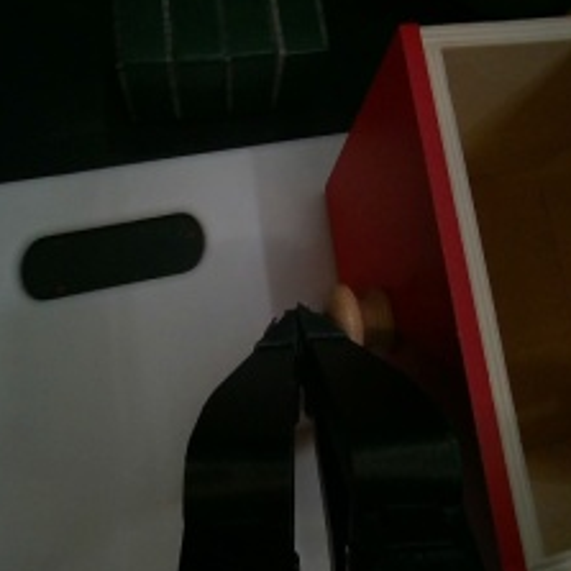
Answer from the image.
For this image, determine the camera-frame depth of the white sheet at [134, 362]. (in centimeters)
18.0
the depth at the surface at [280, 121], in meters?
0.206
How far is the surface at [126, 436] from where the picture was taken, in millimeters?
175
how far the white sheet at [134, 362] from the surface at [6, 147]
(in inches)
3.9
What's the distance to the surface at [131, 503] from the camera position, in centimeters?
17.1
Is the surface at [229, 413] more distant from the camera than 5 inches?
nope
